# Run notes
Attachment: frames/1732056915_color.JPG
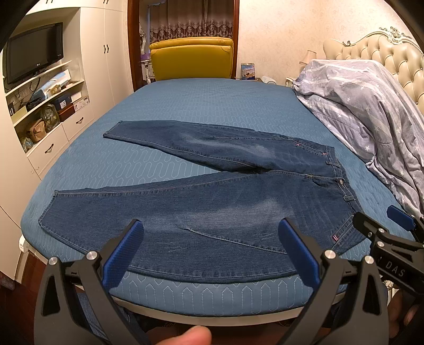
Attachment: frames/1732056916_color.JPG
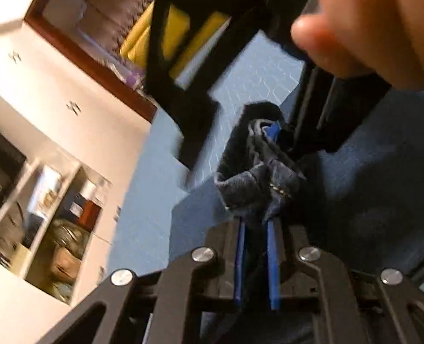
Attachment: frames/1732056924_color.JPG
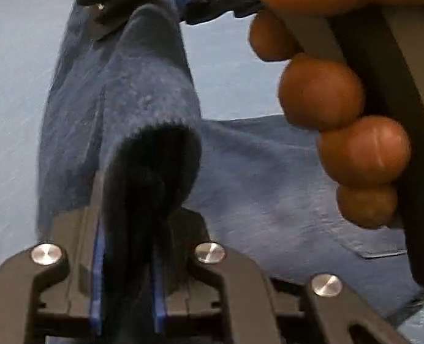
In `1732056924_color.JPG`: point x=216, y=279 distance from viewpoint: 8.3 cm
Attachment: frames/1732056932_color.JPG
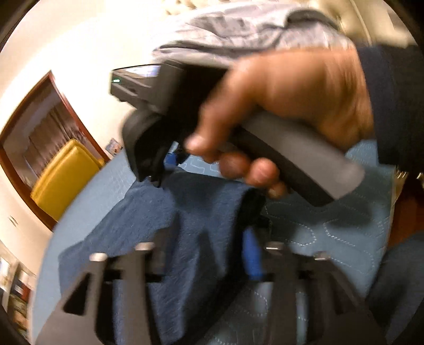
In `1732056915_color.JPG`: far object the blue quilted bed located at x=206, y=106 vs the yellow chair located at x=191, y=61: the yellow chair
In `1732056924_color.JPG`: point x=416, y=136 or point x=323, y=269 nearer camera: point x=416, y=136
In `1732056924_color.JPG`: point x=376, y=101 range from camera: 9.5 cm
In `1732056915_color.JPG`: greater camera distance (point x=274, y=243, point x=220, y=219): point x=220, y=219
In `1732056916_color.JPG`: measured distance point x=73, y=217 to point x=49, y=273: 46.4 cm
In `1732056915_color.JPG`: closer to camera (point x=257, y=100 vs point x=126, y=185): point x=126, y=185
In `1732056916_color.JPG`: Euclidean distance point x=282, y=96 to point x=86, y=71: 283.7 cm
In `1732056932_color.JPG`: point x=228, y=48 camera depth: 43.2 cm
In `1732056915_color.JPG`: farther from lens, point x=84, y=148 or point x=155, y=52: point x=155, y=52
